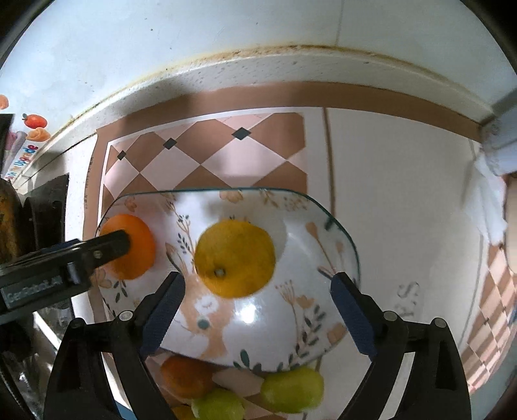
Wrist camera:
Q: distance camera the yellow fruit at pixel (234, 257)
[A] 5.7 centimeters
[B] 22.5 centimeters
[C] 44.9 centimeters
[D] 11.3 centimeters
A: D
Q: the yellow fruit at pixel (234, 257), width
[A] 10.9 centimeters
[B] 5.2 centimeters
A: B
